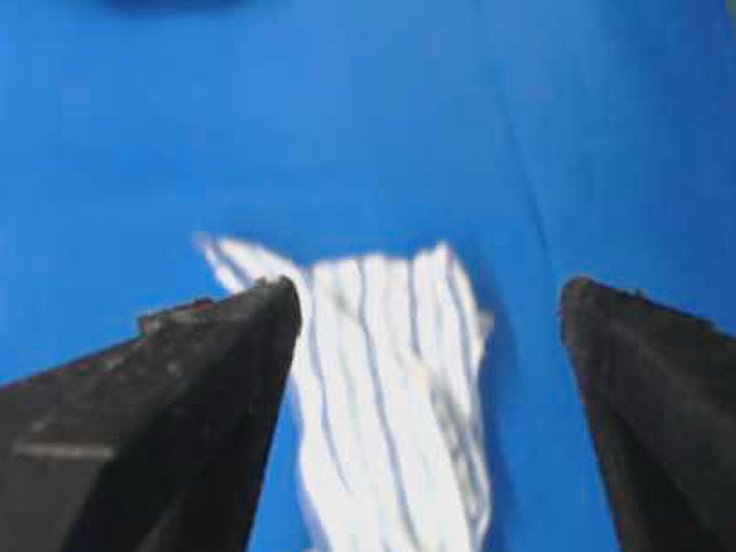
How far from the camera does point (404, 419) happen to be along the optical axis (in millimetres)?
503

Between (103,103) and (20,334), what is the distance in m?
0.139

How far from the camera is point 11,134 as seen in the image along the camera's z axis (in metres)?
0.610

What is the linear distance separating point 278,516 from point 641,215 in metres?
0.244

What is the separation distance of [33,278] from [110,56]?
0.141 meters

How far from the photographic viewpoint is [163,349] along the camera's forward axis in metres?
0.114

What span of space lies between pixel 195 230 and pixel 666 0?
31.3cm

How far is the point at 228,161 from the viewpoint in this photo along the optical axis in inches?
23.94

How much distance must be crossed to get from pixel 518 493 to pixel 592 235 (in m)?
0.146

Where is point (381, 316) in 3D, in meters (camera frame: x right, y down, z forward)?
(0.006, 0.019, 0.554)

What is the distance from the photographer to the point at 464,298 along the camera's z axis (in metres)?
0.562

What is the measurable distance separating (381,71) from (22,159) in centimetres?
19.4

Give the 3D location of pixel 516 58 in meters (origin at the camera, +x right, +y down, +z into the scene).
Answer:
(0.084, -0.122, 0.654)

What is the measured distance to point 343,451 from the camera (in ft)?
1.638

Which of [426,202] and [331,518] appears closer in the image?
[331,518]

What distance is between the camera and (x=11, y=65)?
63.3 cm

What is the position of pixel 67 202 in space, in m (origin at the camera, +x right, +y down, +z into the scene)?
(-0.149, -0.036, 0.590)

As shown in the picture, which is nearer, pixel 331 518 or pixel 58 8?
pixel 331 518

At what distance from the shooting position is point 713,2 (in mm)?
686

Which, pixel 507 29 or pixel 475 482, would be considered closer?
pixel 475 482

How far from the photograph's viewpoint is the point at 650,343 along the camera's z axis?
0.372 feet
